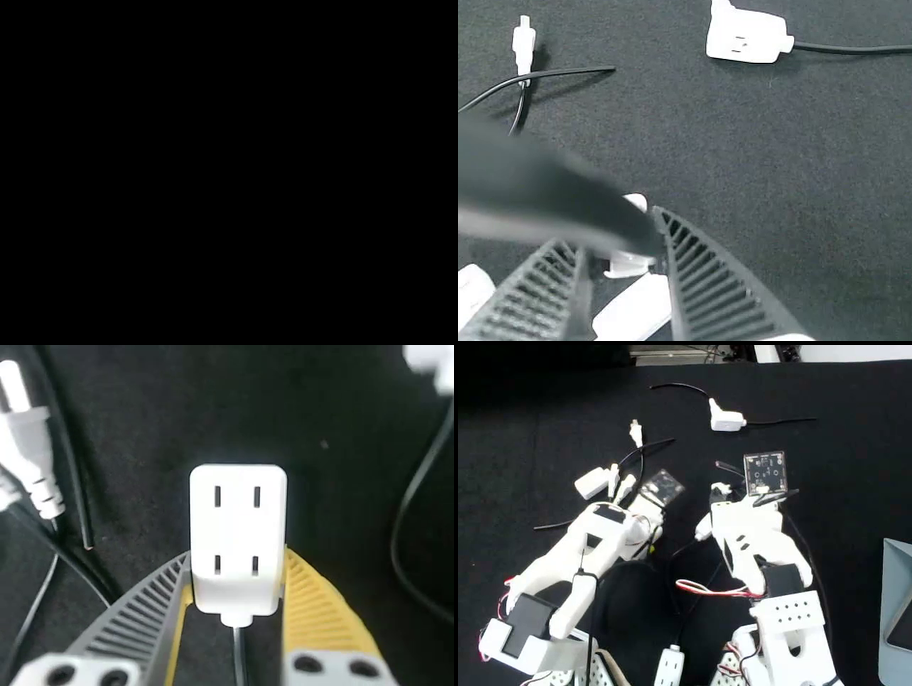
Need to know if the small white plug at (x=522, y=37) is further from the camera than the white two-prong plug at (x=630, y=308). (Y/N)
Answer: Y
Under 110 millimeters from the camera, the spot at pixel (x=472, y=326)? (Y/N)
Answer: Y
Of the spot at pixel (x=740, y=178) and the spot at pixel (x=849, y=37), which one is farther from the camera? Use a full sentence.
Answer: Of the pair the spot at pixel (x=849, y=37) and the spot at pixel (x=740, y=178), the one farther out is the spot at pixel (x=849, y=37).
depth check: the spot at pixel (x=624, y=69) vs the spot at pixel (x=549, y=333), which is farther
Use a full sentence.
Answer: Depth comparison of the spot at pixel (x=624, y=69) and the spot at pixel (x=549, y=333): the farther is the spot at pixel (x=624, y=69).
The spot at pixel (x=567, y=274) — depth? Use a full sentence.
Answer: Measured from the camera, the spot at pixel (x=567, y=274) is 102 millimeters away.
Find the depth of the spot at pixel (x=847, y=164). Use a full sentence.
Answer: The distance between the lens and the spot at pixel (x=847, y=164) is 267 millimeters.
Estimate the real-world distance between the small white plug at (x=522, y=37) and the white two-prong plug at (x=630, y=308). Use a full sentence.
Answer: The small white plug at (x=522, y=37) and the white two-prong plug at (x=630, y=308) are 203 millimeters apart.
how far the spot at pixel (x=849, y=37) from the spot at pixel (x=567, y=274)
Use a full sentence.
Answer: A straight line from the spot at pixel (x=849, y=37) to the spot at pixel (x=567, y=274) would be 282 millimeters long.
